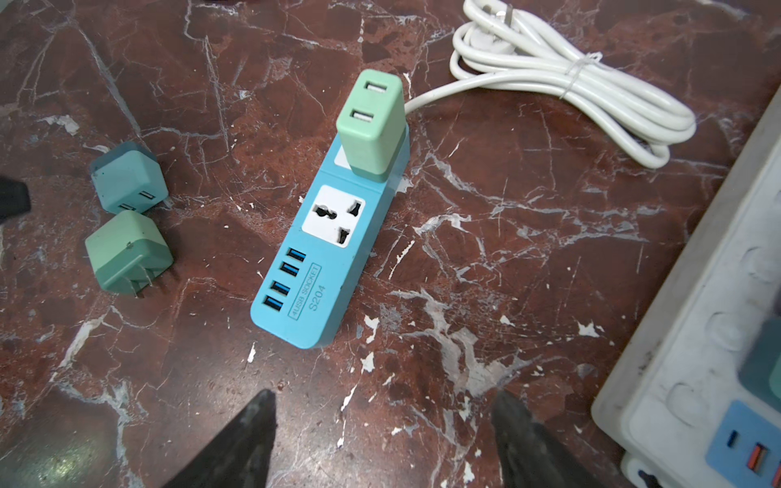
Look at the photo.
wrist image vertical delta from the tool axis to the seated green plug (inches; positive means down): -3
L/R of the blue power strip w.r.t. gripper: left
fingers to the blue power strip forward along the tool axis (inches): 3
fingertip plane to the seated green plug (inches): 4
